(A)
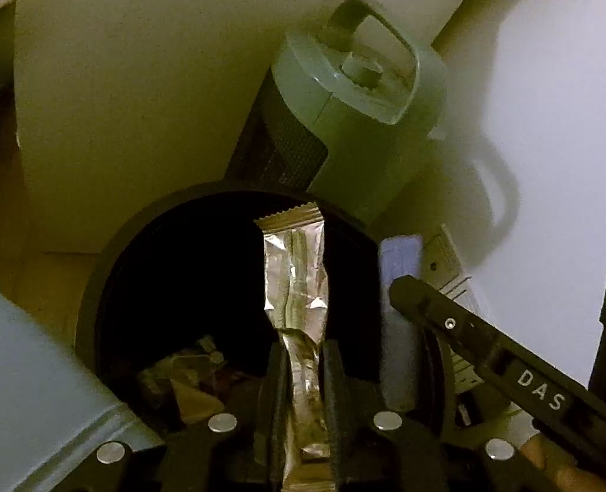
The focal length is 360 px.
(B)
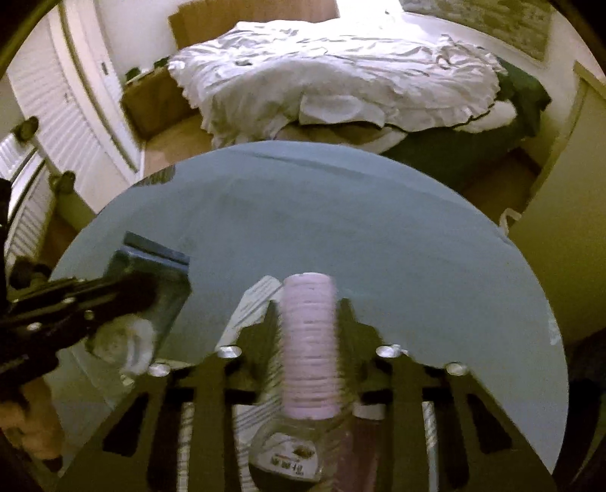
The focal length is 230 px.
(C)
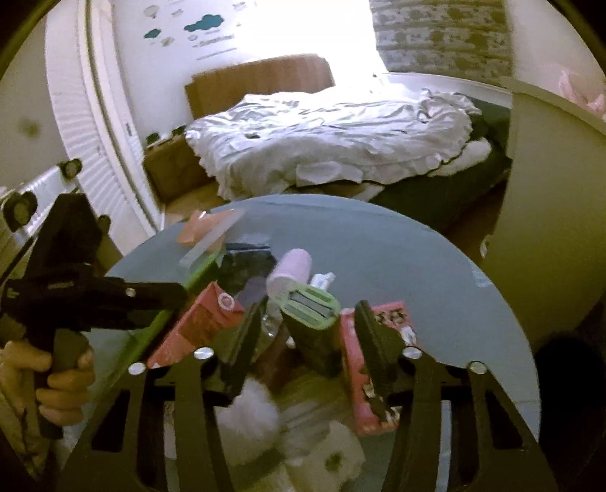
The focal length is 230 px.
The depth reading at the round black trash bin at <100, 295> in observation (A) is 0.182 meters.
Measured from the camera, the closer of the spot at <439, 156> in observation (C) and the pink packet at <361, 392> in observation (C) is the pink packet at <361, 392> in observation (C).
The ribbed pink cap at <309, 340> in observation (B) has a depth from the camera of 0.098 meters.
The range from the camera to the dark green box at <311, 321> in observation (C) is 0.108 meters.
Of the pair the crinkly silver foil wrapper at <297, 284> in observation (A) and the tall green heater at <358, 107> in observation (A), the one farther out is the tall green heater.
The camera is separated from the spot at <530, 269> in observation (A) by 0.349 meters.
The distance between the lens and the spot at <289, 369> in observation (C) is 0.161 meters.
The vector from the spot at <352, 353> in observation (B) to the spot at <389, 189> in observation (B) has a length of 0.132 meters.
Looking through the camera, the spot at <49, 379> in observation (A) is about 0.100 meters away.
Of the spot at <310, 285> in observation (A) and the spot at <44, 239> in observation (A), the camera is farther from the spot at <44, 239> in observation (A).
